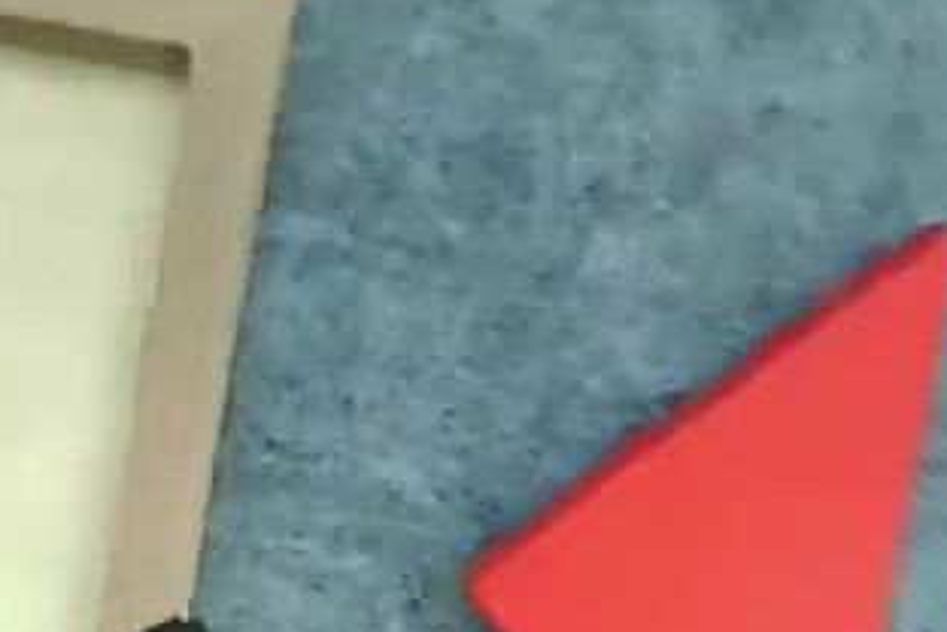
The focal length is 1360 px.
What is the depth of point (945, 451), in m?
0.165
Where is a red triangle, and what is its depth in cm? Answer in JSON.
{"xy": [748, 557], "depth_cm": 16.1}
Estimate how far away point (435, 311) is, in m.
0.165
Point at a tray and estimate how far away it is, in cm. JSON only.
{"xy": [217, 284], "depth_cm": 15.7}
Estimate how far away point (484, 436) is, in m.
0.168
